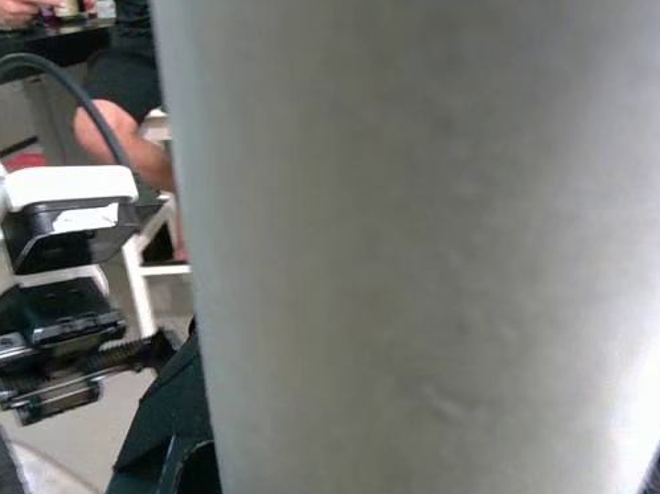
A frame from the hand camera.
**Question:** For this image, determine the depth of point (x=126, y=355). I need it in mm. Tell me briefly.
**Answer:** Somewhere near 258 millimetres.

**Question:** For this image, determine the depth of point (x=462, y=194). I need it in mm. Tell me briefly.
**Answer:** Somewhere near 42 millimetres.

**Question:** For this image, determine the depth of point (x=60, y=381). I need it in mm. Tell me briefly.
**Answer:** Somewhere near 231 millimetres.

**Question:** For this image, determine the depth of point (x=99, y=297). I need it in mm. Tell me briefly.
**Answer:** Somewhere near 234 millimetres.

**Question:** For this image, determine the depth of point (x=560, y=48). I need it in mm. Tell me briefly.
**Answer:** Somewhere near 37 millimetres.

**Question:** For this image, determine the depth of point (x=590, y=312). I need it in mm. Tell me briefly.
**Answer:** Somewhere near 46 millimetres.

